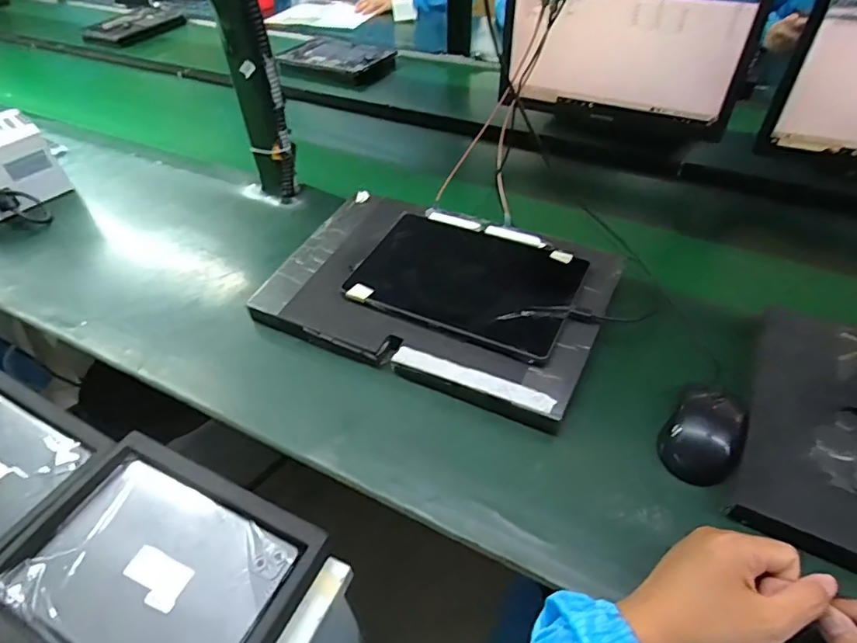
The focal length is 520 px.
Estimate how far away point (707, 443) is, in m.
0.485
